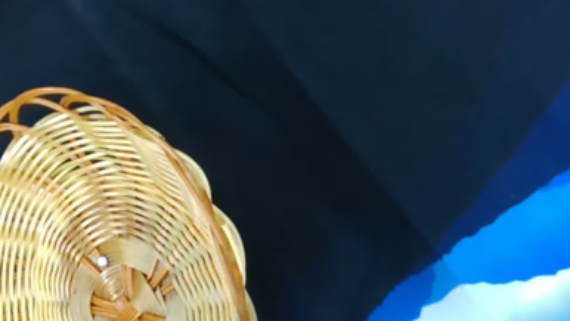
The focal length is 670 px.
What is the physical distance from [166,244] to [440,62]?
0.157 metres

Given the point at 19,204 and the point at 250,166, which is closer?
the point at 19,204

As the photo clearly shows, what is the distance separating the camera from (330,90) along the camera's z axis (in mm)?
329

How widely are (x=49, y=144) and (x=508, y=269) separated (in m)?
0.210

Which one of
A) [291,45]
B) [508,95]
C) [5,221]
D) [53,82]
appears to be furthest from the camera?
[53,82]

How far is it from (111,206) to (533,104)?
19.3 cm

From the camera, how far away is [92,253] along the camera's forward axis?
257 millimetres

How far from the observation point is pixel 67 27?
35.9 centimetres

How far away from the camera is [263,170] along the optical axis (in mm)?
337

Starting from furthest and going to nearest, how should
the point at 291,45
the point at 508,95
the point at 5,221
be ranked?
1. the point at 291,45
2. the point at 508,95
3. the point at 5,221

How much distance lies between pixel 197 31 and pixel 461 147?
0.143 metres

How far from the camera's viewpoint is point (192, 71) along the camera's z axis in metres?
0.344

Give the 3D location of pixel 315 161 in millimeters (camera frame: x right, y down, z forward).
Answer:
(15, 1, 331)

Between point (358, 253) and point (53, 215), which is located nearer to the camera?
point (53, 215)

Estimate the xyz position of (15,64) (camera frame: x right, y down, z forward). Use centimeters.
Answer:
(-15.0, -5.3, 36.6)

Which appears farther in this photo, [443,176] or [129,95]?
[129,95]

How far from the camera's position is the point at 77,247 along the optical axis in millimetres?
256

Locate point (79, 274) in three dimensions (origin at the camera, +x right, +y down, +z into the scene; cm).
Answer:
(-8.1, 4.5, 25.8)

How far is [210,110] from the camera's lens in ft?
1.124

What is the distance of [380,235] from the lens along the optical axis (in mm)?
326

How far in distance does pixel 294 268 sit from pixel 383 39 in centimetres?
12.0

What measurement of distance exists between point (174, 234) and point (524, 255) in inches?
6.52

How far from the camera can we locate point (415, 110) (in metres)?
0.321
